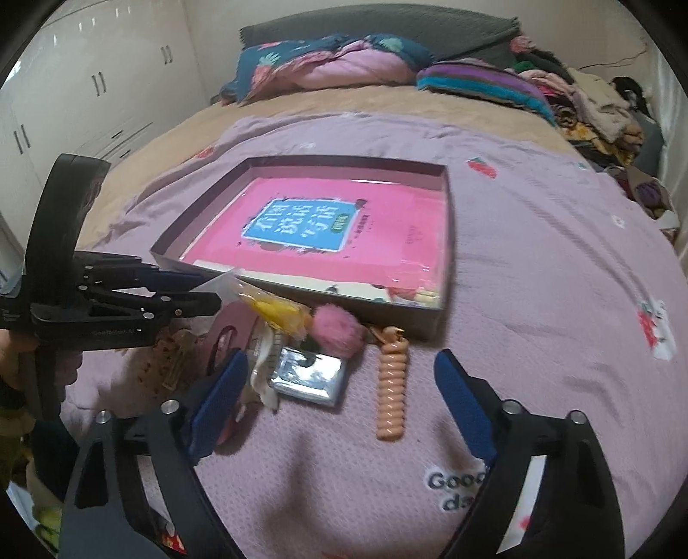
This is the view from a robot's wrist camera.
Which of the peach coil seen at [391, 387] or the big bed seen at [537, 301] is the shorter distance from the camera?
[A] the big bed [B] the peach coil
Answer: B
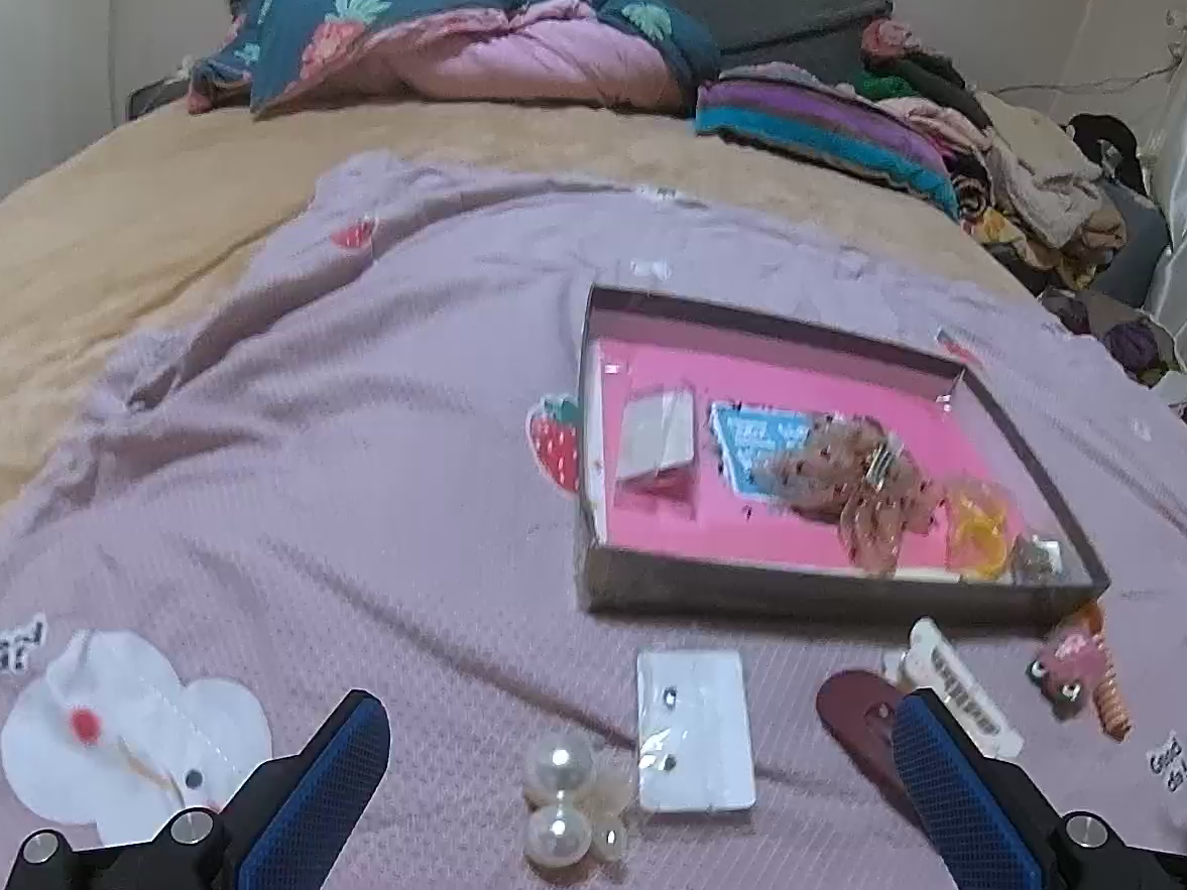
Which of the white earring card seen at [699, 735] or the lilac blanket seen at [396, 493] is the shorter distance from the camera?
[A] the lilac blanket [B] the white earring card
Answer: B
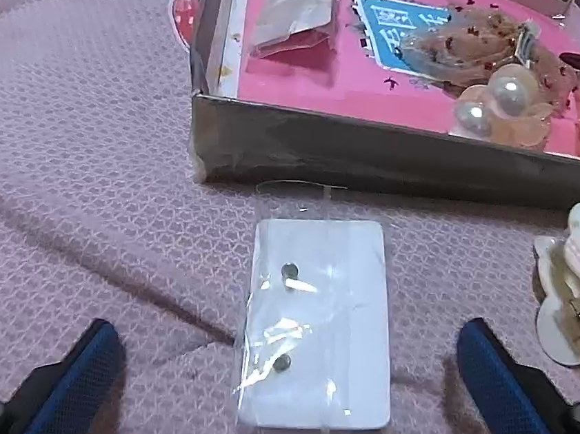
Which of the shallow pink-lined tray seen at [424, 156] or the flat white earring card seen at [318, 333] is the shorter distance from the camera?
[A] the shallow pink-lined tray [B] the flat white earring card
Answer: B
